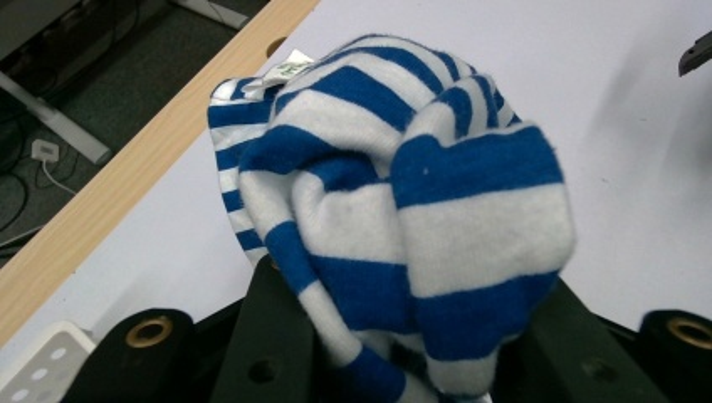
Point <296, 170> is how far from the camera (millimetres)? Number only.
71
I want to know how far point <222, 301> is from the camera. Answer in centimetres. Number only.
31.4
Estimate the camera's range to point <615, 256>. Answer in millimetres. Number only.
282
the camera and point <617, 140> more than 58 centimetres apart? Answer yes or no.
No.
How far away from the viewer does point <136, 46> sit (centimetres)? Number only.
153.4
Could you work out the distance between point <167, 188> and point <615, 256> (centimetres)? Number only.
41.5
